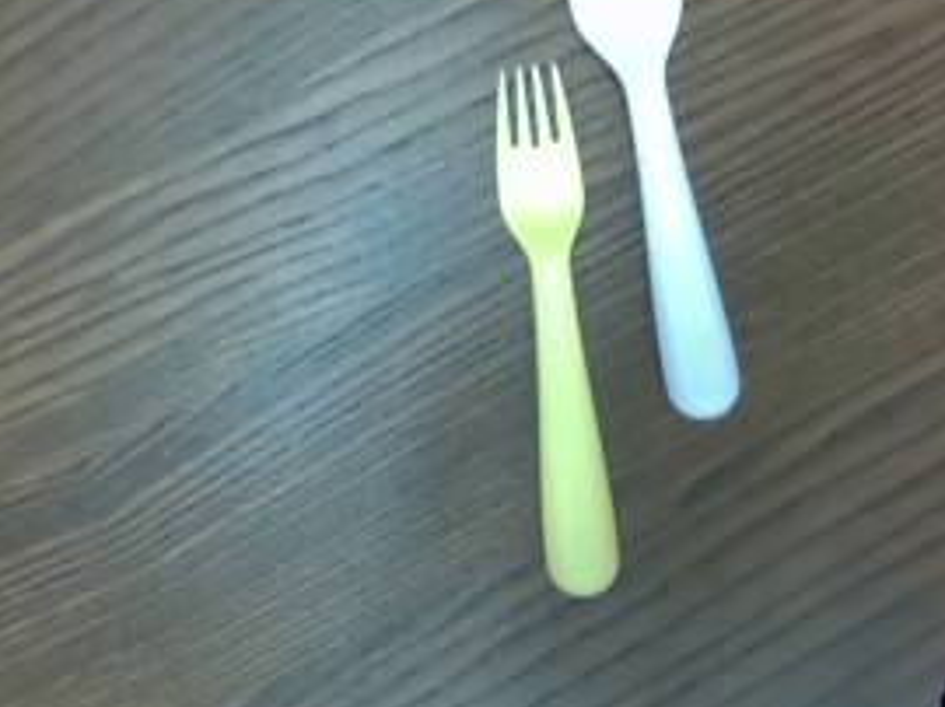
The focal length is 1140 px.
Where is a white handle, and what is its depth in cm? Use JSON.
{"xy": [687, 299], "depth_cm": 34.2}
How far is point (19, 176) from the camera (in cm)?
36.8
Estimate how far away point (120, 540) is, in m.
0.37
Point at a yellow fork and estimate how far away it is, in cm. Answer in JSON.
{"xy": [540, 169], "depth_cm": 34.7}
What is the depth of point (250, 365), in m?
0.36
